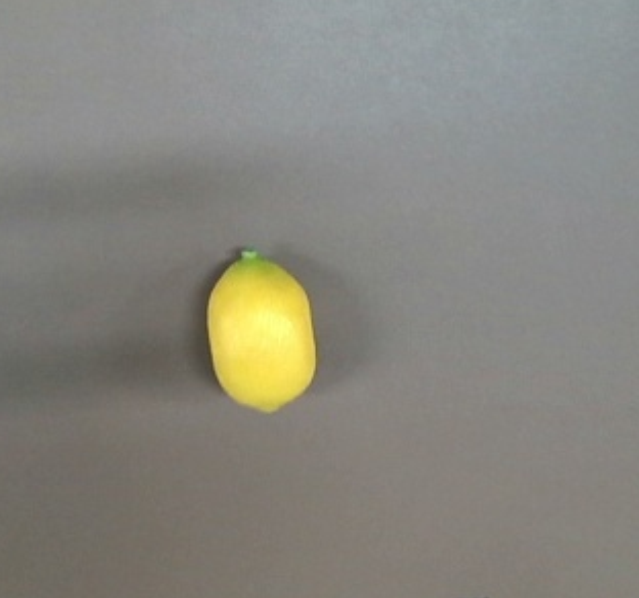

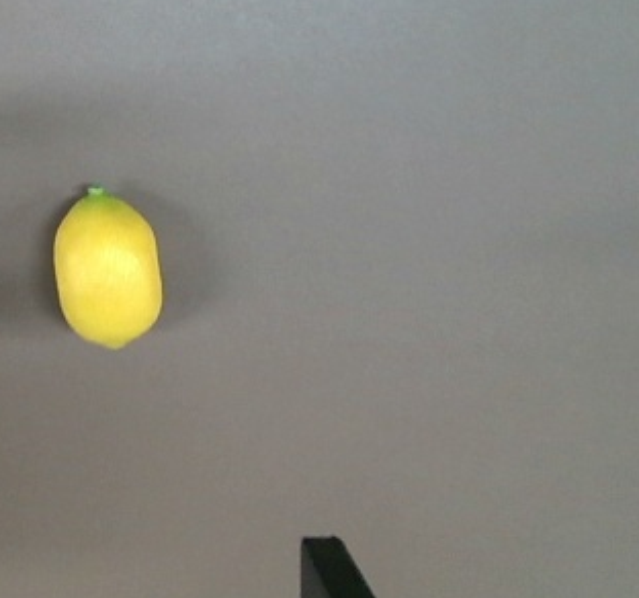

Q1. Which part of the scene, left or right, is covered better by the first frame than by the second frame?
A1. left

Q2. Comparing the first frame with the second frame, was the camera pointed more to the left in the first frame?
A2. yes

